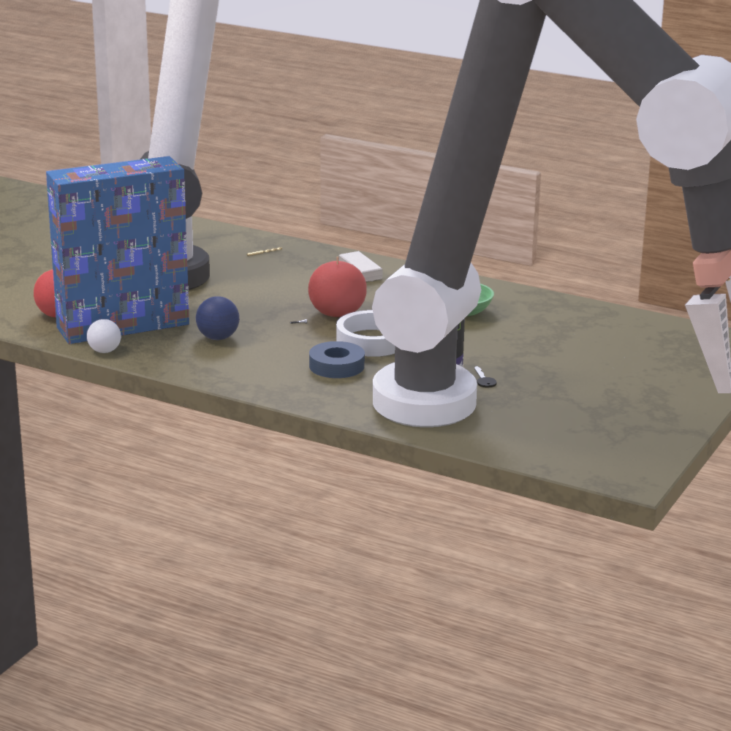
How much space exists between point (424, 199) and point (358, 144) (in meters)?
3.177

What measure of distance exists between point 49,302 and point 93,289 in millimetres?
91

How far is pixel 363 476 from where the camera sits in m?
3.855

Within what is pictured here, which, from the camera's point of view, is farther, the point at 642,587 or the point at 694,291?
the point at 694,291

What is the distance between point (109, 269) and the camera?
2.231m

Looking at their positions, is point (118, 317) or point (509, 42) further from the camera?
point (118, 317)

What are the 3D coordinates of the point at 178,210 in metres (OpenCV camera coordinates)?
(-0.239, -0.199, 2.238)

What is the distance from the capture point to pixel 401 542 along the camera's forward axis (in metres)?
3.601

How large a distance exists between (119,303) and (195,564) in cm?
134.5

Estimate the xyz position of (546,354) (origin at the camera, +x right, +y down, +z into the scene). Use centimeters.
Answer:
(23.2, -1.5, 223.9)

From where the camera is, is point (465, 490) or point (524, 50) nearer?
point (524, 50)

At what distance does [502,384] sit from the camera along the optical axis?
84.92 inches

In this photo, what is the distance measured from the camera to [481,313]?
92.77 inches

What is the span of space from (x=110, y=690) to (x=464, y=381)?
1.316 m

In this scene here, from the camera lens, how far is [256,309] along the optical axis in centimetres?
235.9

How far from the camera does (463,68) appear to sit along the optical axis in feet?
6.181

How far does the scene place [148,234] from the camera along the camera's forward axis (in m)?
2.233
